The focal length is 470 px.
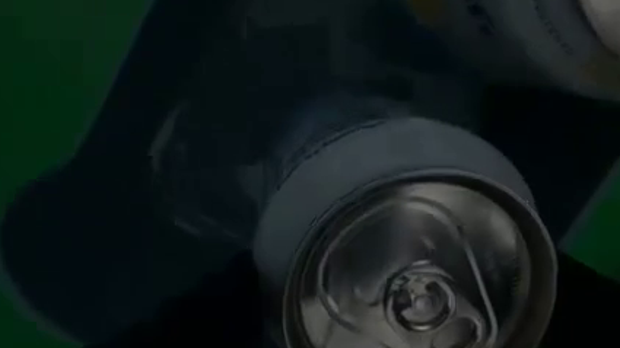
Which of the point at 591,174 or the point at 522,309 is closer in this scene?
the point at 522,309

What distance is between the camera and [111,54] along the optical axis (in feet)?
0.65

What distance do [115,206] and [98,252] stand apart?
24 millimetres

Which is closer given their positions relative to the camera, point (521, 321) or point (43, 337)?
point (521, 321)

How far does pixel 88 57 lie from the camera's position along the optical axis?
0.20 meters

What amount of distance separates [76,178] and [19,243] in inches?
1.61

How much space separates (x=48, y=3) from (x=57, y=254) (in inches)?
4.18

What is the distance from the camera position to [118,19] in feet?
0.63

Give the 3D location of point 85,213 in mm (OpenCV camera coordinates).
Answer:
(-98, 17, 215)

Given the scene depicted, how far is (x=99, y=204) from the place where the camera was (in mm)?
214

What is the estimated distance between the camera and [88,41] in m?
0.19

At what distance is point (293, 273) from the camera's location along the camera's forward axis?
0.09 metres

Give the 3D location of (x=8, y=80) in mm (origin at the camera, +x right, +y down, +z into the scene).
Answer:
(-120, -37, 198)

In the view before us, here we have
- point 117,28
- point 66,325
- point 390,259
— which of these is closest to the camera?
point 390,259

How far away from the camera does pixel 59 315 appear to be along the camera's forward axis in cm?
22.5

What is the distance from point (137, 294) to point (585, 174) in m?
0.22

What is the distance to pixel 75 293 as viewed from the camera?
22.3cm
